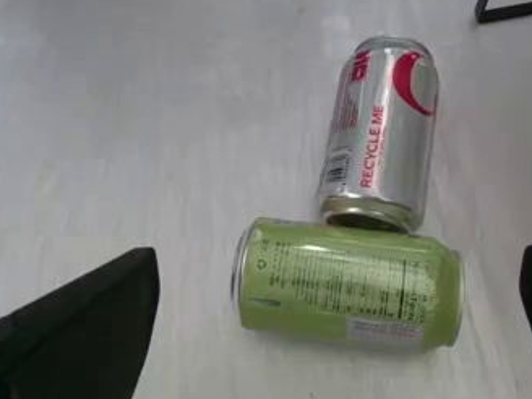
Q1. If I pad the canvas so the green can located at <352, 284> ends up centred, which side needs the extra padding, left or right?
A1. Right.

Q2. If you read the photo like a line of English text, does the green can located at <352, 284> come after or before the middle?
A2. After.

